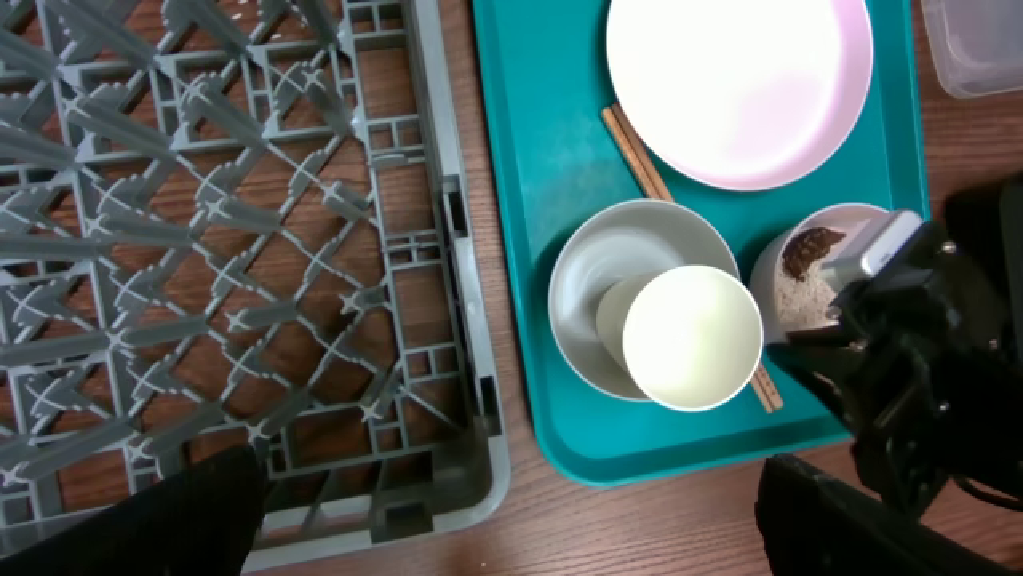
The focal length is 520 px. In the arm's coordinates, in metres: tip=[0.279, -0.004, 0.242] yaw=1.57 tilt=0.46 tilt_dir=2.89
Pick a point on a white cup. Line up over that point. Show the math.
White cup: pixel (680, 327)
Spot straight below the gripper: (472, 357)
Gap right in the image ≈ 0.107 m
Gap up in the image ≈ 0.012 m
Image right, in the arm's axes = (cos(yaw), sin(yaw)) = (cos(1.57), sin(1.57)) = (0.001, 1.000)
Image up, in the arm's axes = (-sin(yaw), cos(yaw)) = (-1.000, 0.001)
Move = gap right × image right + gap up × image up = 0.107 × (0.001, 1.000) + 0.012 × (-1.000, 0.001) = (-0.012, 0.107) m
Target = tip + move = (0.279, -0.004) + (-0.012, 0.107) = (0.267, 0.103) m
Length of the move = √((-0.012)² + 0.107²) = 0.108 m
Lined up before the move (within 0.02 m)? 0.108 ≥ 0.02, so no
